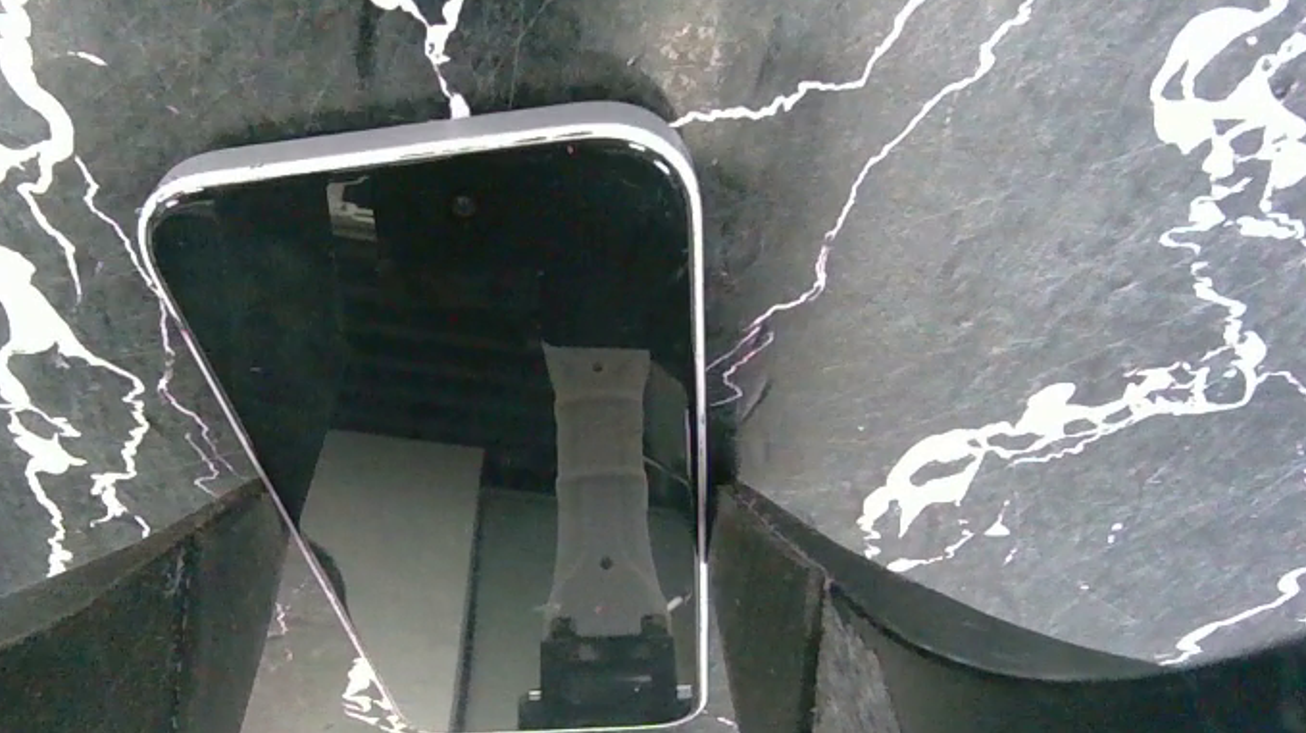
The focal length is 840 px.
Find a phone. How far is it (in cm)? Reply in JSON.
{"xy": [429, 285], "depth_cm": 11.1}
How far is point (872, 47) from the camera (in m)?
0.098
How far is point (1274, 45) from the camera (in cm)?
9.7
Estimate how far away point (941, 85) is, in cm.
10.1
